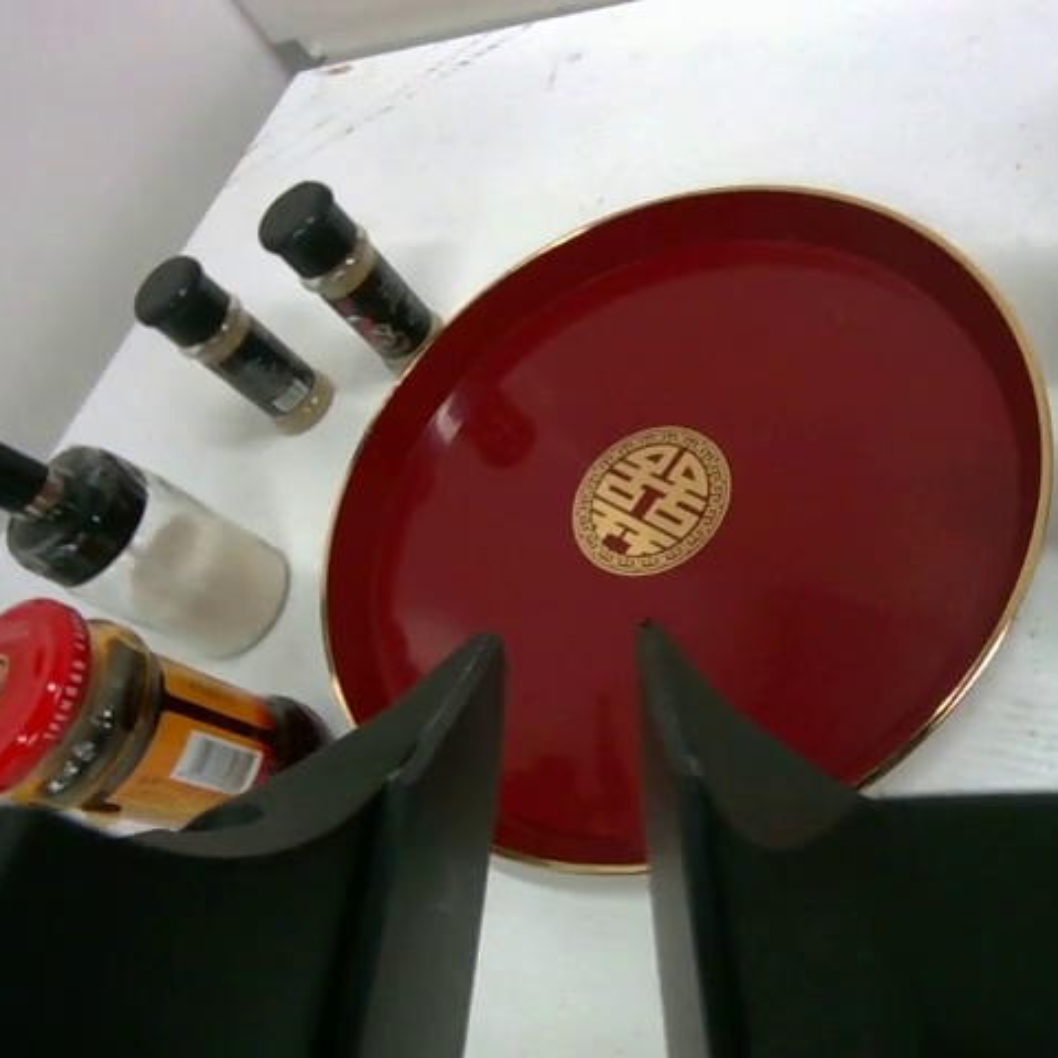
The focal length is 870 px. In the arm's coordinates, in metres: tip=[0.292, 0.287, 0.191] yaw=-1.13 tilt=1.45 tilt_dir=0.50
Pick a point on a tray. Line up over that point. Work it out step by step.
Tray: pixel (814, 441)
Where the gripper would land: (804, 849)
Error right in the picture ≈ 0.027 m
Error up in the picture ≈ 0.150 m
Picture right, in the arm's axes = (cos(yaw), sin(yaw)) = (cos(-1.13), sin(-1.13)) = (0.427, -0.904)
Picture up, in the arm's axes = (-sin(yaw), cos(yaw)) = (0.904, 0.427)
Move = error right × picture right + error up × picture up = 0.027 × (0.427, -0.904) + 0.150 × (0.904, 0.427) = (0.147, 0.040) m
Goal = tip + move = (0.292, 0.287) + (0.147, 0.040) = (0.439, 0.327) m
Distance to move = √(0.147² + 0.040²) = 0.152 m
Lined up before moving (within 0.02 m)? 0.152 ≥ 0.02, so no
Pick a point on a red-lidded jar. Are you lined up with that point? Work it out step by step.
Red-lidded jar: pixel (89, 715)
Where the gripper would land: (804, 849)
Error right in the picture ≈ -0.191 m
Error up in the picture ≈ 0.035 m
Picture right, in the arm's axes = (cos(yaw), sin(yaw)) = (cos(-1.13), sin(-1.13)) = (0.427, -0.904)
Picture up, in the arm's axes = (-sin(yaw), cos(yaw)) = (0.904, 0.427)
Move = error right × picture right + error up × picture up = -0.191 × (0.427, -0.904) + 0.035 × (0.904, 0.427) = (-0.050, 0.188) m
Goal = tip + move = (0.292, 0.287) + (-0.050, 0.188) = (0.242, 0.475) m
Distance to move = √((-0.050)² + 0.188²) = 0.195 m
Lined up (within 0.02 m)? 0.195 ≥ 0.02, so no
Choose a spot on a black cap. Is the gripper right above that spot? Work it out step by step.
Black cap: pixel (78, 521)
Where the gripper would land: (804, 849)
Error right in the picture ≈ -0.251 m
Error up in the picture ≈ 0.131 m
Picture right, in the arm's axes = (cos(yaw), sin(yaw)) = (cos(-1.13), sin(-1.13)) = (0.427, -0.904)
Picture up, in the arm's axes = (-sin(yaw), cos(yaw)) = (0.904, 0.427)
Move = error right × picture right + error up × picture up = -0.251 × (0.427, -0.904) + 0.131 × (0.904, 0.427) = (0.011, 0.283) m
Goal = tip + move = (0.292, 0.287) + (0.011, 0.283) = (0.303, 0.570) m
Distance to move = √(0.011² + 0.283²) = 0.283 m
Lined up (within 0.02 m)? 0.283 ≥ 0.02, so no
